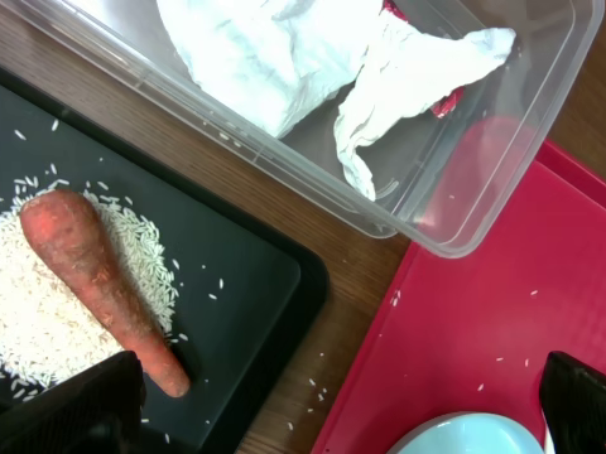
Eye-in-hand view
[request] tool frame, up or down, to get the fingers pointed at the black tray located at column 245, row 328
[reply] down
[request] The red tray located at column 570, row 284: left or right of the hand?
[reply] right
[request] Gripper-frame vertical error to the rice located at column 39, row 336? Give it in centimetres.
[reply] down: 10 centimeters
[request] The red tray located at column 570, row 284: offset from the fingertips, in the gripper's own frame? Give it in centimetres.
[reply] right: 21 centimeters, down: 14 centimeters, forward: 24 centimeters
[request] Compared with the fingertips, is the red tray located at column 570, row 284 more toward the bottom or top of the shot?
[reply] top
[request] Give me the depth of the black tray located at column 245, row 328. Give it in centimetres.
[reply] about 29 centimeters
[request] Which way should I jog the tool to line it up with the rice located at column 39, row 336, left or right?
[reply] left
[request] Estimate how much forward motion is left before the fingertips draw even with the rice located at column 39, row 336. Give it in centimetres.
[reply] about 12 centimeters
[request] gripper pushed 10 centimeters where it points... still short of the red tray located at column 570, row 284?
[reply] yes
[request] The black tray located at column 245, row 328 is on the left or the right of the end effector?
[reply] left
